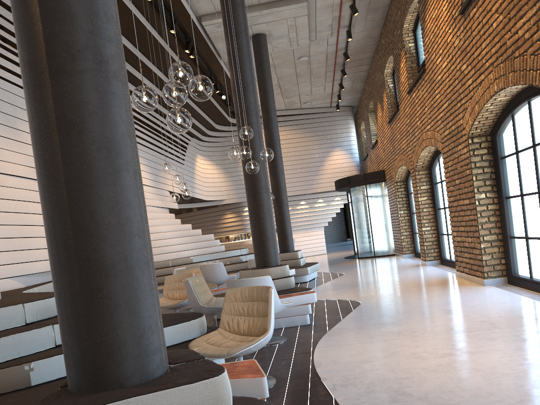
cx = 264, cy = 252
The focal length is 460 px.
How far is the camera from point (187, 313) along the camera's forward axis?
14.3 feet

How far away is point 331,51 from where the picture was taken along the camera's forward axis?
1325cm

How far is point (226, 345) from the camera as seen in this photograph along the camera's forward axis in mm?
3710

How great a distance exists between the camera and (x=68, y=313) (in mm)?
1642

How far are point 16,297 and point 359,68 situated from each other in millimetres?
13573

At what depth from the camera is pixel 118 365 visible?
5.37 ft

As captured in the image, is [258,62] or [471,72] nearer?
[471,72]

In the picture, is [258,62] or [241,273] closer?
[241,273]

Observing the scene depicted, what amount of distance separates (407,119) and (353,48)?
3.86m

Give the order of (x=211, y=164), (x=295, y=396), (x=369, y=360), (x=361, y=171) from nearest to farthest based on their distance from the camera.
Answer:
(x=295, y=396) → (x=369, y=360) → (x=211, y=164) → (x=361, y=171)

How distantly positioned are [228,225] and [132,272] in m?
18.6

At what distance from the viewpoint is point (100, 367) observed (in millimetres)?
1626

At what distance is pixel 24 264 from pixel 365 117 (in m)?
14.5

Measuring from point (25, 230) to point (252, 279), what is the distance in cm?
391

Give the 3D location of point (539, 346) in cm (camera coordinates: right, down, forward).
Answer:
(221, 75, 373)

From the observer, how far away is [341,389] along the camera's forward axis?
3352 mm

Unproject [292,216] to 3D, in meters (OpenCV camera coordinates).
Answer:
(1.24, -1.60, 20.42)

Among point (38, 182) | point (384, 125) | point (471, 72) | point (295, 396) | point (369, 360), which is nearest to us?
point (38, 182)

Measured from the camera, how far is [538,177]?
5638 millimetres

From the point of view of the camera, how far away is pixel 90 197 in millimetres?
1611

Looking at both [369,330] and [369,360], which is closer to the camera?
[369,360]

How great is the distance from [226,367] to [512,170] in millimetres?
5274

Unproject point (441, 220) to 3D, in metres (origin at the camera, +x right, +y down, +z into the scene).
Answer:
(3.92, -0.72, 10.29)
